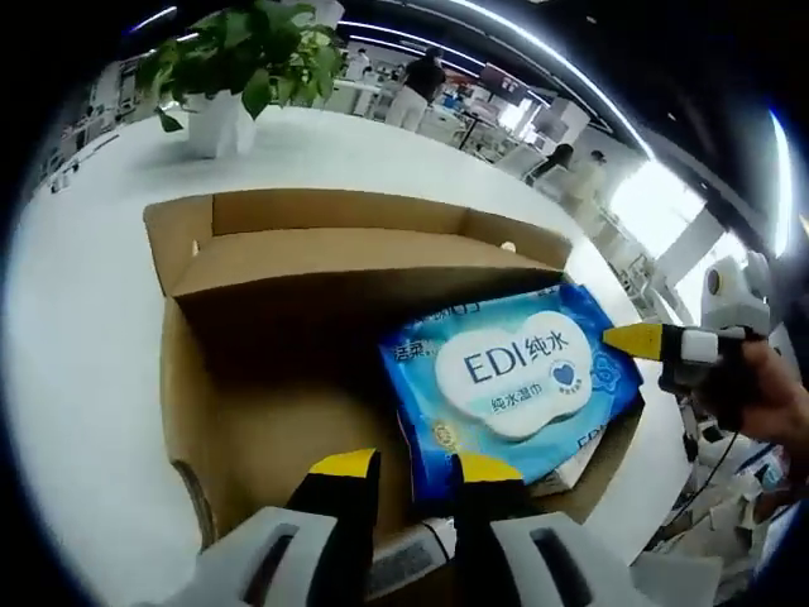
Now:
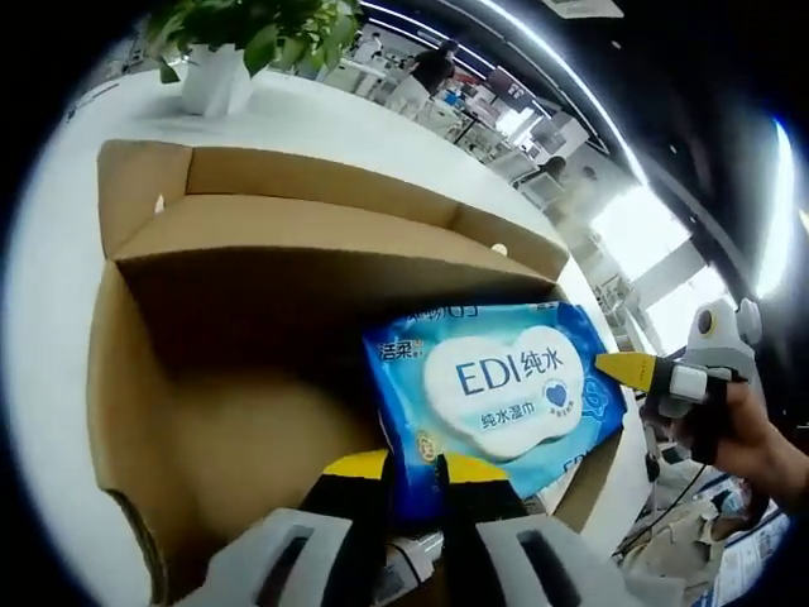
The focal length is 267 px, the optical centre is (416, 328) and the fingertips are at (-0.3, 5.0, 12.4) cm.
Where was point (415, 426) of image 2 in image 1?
[429, 416]
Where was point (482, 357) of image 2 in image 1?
[488, 347]
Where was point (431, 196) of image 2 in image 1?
[438, 207]
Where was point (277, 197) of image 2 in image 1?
[293, 229]
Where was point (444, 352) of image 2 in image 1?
[452, 347]
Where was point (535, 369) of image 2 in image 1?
[540, 353]
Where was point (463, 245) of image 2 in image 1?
[471, 249]
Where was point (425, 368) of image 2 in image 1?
[436, 364]
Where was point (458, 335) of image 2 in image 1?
[464, 331]
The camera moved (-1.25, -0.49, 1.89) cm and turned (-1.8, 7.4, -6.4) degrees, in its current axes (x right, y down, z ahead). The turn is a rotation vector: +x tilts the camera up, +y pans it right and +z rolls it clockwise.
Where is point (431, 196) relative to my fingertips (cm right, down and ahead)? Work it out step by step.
Match in image 1: (438, 207)
Lens distortion: small
Corrected for the turn = (438, 207) rotated by (1.8, -7.4, 6.4) degrees = (418, 199)
Parallax in x = 418 − 431 = -13 px
Pixels from centre = 418 − 416 = 2 px
Depth = (focal length × move right − pixels from centre × move ahead) / parallax = (267 × (-1.25) − 2 × 1.89) / (-13) = (-333.75 − 3.78) / (-13) = -337.53 / (-13) = 26.0 cm
Right of the camera ≈ 1.6 cm
Down from the camera ≈ -14.1 cm
From the fingertips = (right, down, depth) − fingertips = (1.6, -14.1, 26.0) − (-0.3, 5.0, 12.4) = (1.9, -19.1, 13.6) cm
Between the fingers? no
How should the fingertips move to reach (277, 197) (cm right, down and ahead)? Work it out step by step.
Match in image 1: (293, 229)
Lens distortion: too large to triangulate
Depth ≈ 17.5 cm
Right of the camera ≈ -11.3 cm
Down from the camera ≈ -10.6 cm
From the fingertips = (right, down, depth) − fingertips = (-11.3, -10.6, 17.5) − (-0.3, 5.0, 12.4) = (-11.0, -15.6, 5.1) cm
Between the fingers? no
